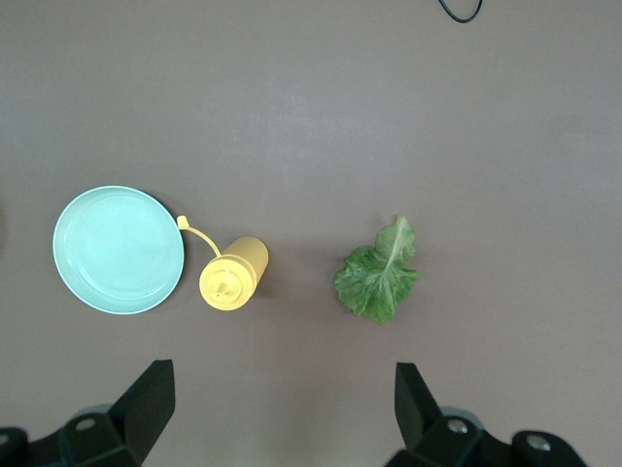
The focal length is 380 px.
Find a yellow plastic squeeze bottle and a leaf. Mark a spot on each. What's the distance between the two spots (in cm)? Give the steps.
Yellow plastic squeeze bottle: at (229, 277), depth ~ 42.2 cm
Leaf: at (374, 281), depth ~ 58.1 cm
Gap in the image plane ~ 19.0 cm
Depth gap = 58.1 - 42.2 = 15.9 cm
Distance = sqrt(gap in the image plane**2 + depth gap**2) = sqrt(19.0**2 + 15.9**2) = 24.8 cm
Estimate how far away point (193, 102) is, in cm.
55.8
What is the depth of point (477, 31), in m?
0.545
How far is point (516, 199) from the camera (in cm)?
58.3
